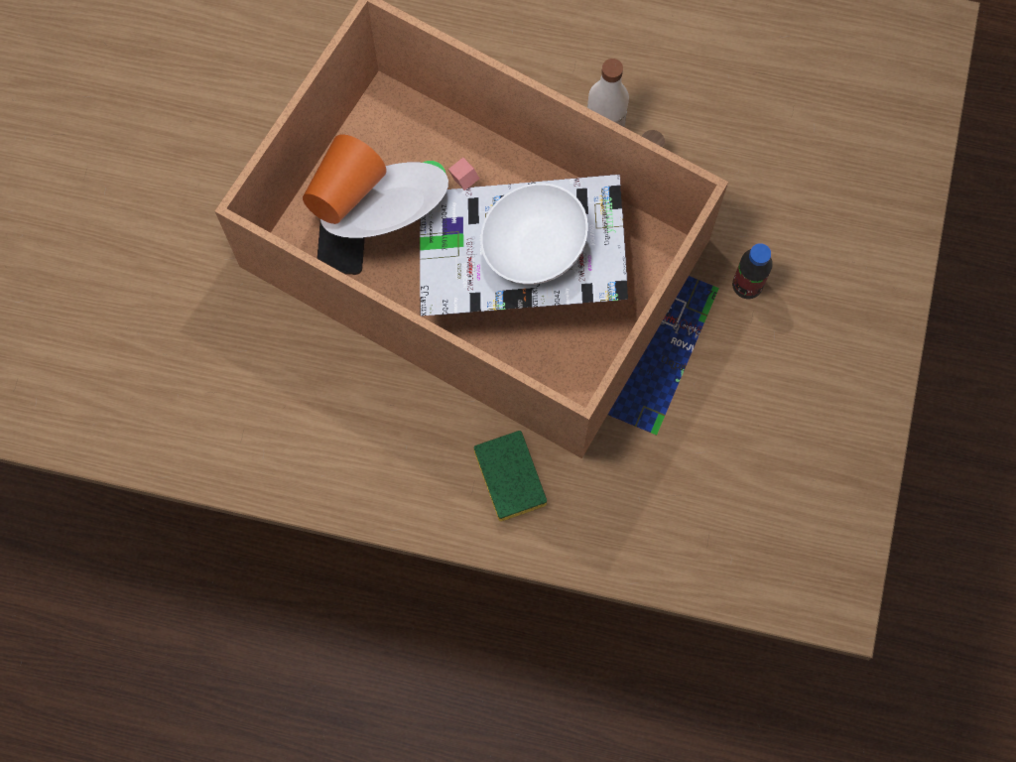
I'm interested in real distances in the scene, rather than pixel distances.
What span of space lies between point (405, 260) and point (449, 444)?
0.297m

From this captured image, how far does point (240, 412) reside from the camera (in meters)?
2.412

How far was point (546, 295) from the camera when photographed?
2.308 metres

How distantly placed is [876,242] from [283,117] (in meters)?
0.919

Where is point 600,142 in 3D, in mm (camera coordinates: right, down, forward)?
(135, -347, 2361)

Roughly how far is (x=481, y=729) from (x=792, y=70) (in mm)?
1315

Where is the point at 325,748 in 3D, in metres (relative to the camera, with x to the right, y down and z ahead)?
(-0.336, 0.678, 2.993)

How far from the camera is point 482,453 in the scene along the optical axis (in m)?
2.365

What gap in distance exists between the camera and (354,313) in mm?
2351

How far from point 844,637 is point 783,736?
2.436ft

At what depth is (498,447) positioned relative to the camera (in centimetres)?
236.8

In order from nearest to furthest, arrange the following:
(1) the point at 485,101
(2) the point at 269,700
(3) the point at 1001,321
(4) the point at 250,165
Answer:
(4) the point at 250,165, (1) the point at 485,101, (2) the point at 269,700, (3) the point at 1001,321

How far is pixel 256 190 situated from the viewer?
2340 mm

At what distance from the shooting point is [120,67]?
2.574 metres

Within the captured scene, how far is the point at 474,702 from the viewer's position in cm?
301.7

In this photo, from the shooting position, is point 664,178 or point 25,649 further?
point 25,649

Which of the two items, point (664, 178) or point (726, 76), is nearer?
point (664, 178)
